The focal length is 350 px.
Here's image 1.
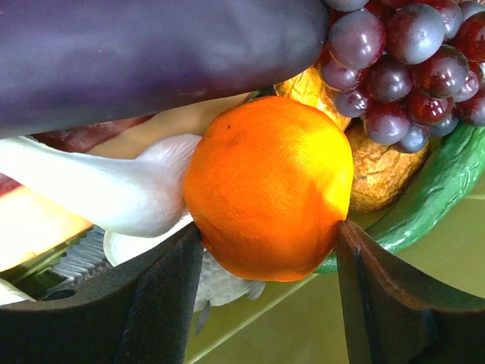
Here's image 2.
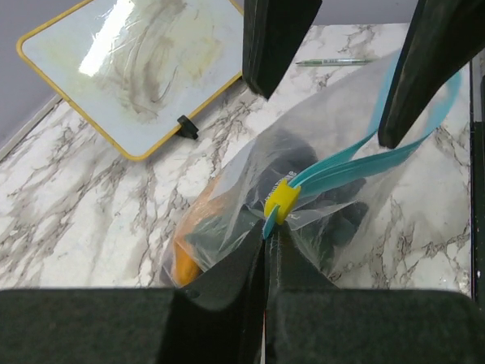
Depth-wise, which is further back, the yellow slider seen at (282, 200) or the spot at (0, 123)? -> the spot at (0, 123)
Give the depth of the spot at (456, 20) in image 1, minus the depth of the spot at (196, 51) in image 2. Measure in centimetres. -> -41.0cm
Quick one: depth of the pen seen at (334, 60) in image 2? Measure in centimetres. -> 55.8cm
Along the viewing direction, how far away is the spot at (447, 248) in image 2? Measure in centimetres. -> 32.3cm
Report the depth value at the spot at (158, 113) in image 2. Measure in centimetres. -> 51.5cm
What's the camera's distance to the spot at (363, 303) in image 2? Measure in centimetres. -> 3.1cm
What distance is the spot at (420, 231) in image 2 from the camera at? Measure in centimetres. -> 34.1cm
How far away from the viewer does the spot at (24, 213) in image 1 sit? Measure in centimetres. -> 14.4cm
